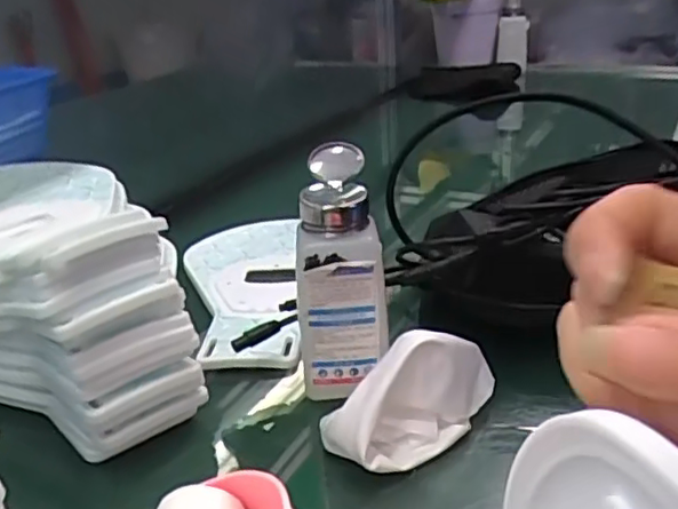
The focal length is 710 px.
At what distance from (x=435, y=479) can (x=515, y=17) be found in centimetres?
105.7

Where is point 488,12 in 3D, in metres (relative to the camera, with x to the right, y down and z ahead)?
(0.258, -0.416, 1.235)

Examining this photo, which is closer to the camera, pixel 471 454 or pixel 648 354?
pixel 648 354

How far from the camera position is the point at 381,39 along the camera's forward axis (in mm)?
1381

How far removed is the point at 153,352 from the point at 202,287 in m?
0.189

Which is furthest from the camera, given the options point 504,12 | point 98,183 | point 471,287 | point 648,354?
point 504,12

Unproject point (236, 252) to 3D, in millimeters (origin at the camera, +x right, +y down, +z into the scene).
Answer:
(-94, -2, 651)

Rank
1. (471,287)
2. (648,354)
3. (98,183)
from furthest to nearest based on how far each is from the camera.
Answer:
(98,183) > (471,287) > (648,354)

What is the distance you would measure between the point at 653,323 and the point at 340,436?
265mm

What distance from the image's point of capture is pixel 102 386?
1.269 feet

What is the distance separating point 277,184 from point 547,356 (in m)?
0.855

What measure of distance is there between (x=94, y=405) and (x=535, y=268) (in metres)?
0.288

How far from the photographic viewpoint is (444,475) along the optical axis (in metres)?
0.382

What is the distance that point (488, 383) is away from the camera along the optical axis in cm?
42.4

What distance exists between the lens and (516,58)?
1280 mm

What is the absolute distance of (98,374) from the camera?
382mm

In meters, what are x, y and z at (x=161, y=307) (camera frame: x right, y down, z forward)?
(-0.098, 0.029, 0.394)

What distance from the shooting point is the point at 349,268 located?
15.91 inches

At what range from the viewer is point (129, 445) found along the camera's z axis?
0.408 metres

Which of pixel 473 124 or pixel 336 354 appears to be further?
pixel 473 124

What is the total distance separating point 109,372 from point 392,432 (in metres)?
0.159

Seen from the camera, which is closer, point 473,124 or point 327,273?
point 327,273

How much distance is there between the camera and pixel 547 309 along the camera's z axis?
449 millimetres
